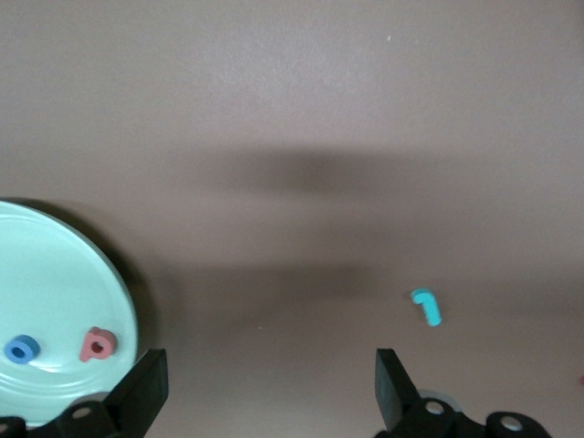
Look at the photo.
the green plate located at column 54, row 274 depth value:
285 mm
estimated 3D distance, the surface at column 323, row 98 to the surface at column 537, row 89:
146 mm
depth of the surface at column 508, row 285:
282 mm
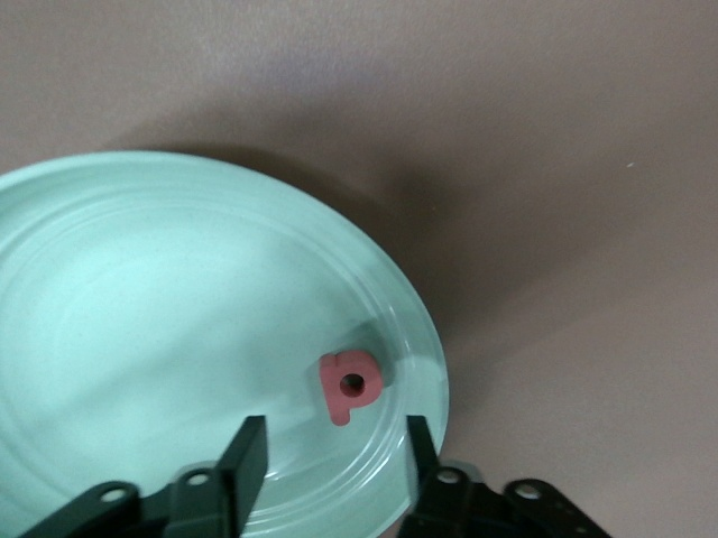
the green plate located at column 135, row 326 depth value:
168 mm
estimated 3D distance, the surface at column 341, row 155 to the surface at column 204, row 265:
64 mm
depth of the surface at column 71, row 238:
151 mm
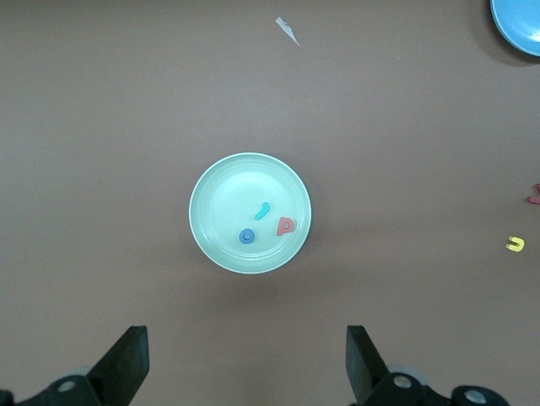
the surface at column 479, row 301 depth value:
588 mm
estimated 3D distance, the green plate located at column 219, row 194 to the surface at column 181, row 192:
65 mm
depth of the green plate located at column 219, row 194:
562 mm
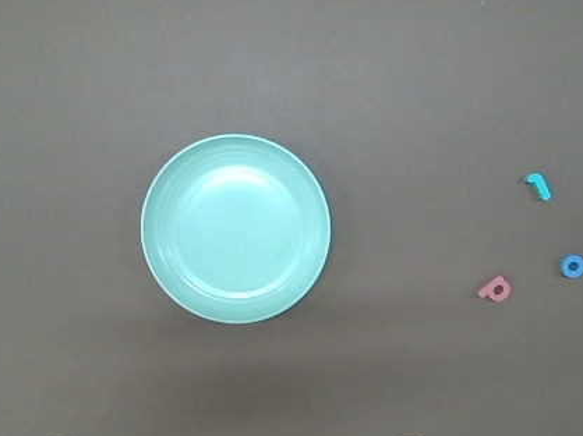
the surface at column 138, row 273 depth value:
586 mm
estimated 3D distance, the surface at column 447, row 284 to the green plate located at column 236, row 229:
238 mm
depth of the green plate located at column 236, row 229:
582 mm
